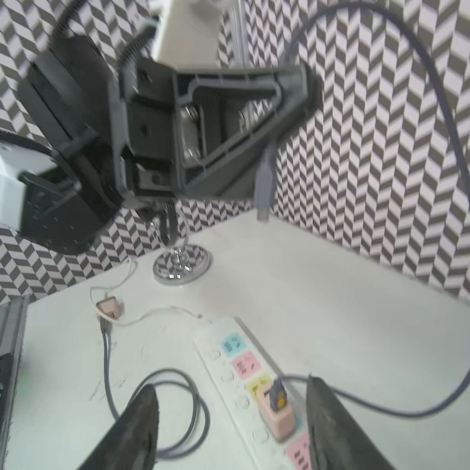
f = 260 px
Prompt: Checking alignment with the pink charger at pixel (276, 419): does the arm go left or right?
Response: right

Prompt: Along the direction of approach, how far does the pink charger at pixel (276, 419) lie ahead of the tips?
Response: 4.8 in

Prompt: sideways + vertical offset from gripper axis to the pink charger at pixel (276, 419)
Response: right: 2.7 in, then down: 8.2 in

